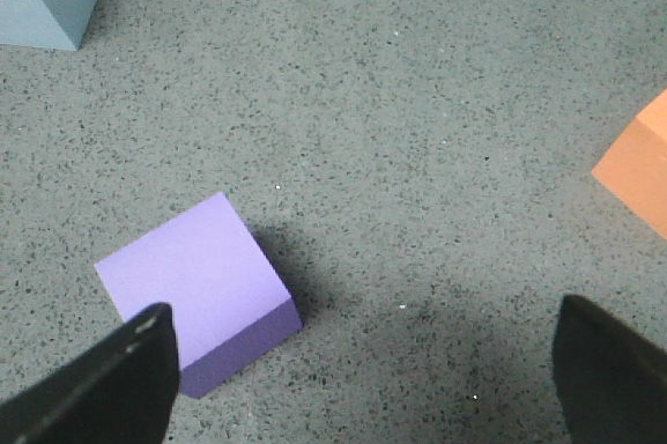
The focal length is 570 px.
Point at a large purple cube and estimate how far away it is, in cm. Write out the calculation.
Position in the image: (201, 264)
Edge pixels: (156, 229), (245, 365)
Apparent size = √((245 - 156)² + (365 - 229)²) = 163 px
Real size ≈ 7.6 cm
Distance = focal length · real size / apparent size = 570 · 7.6 / 163 = 26.6 cm
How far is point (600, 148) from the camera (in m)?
0.339
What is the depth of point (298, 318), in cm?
27.0
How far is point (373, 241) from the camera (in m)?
0.310
